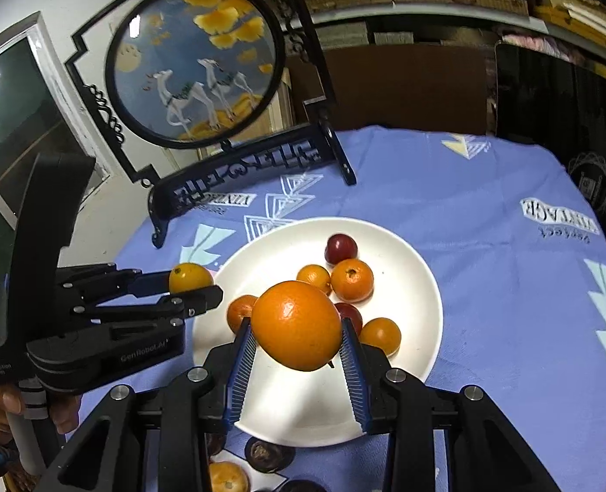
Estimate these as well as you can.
Operator: How far off is the bigger orange at (296, 325) from whoever took this picture?
Robot: 9.9 cm.
Operator: How long would a straight line from the bigger orange at (296, 325) to the point at (347, 294) be?
Robot: 16.5 cm.
Operator: How far is the blue tablecloth at (492, 239) from me, looking through this camera?
Robot: 27.0 cm.
Operator: Quick one: depth of the point at (347, 294)?
Robot: 25.7 cm.
Operator: How far is the point at (305, 232) to the blue tablecloth at (492, 239)?
Robot: 24.0 cm.
